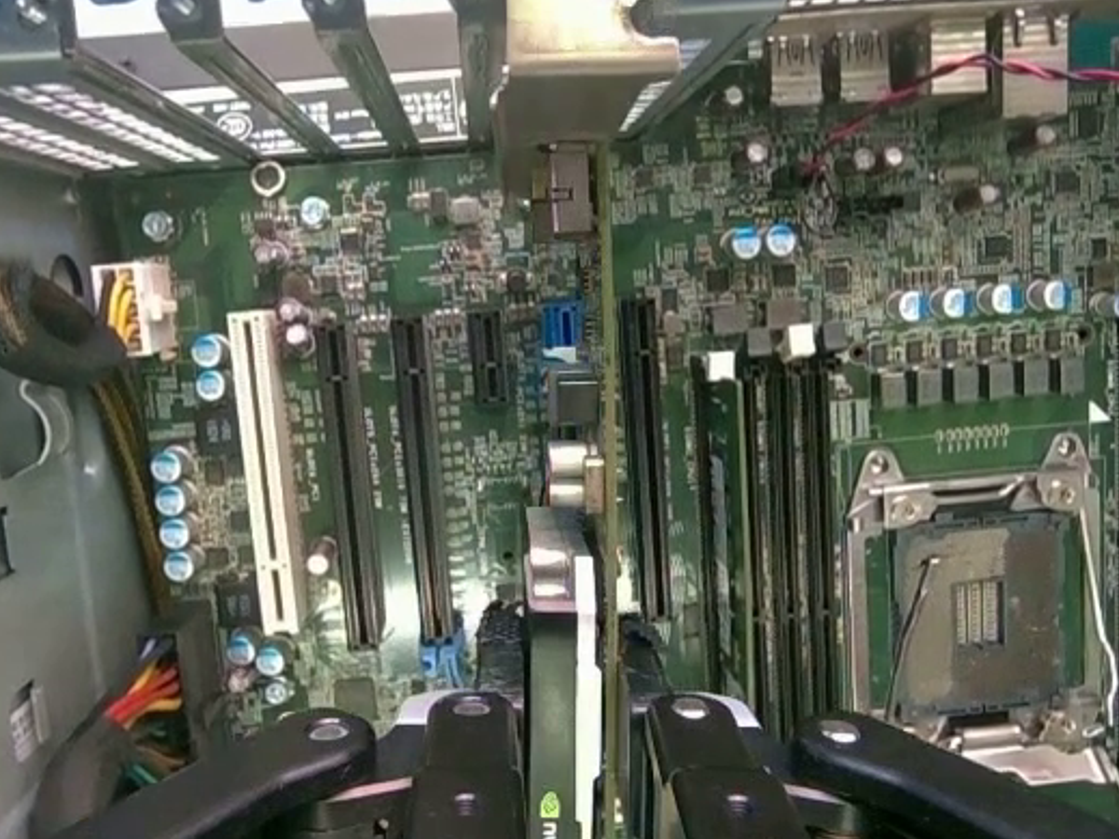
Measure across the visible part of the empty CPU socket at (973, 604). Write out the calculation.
Physical span: about 7.2 cm
Endpoints: (973, 475), (973, 714)
Span in pixels = 714 - 475 = 239 px
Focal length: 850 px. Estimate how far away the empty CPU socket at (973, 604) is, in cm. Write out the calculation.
Depth = focal length * physical span / span in pixels = 850 * 7.2 / 239 = 25.6 cm
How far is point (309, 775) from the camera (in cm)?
9.0
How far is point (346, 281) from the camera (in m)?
0.230
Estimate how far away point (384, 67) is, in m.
0.146
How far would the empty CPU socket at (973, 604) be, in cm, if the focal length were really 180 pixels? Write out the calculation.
Depth = focal length * physical span / span in pixels = 180 * 7.2 / 239 = 5.4 cm
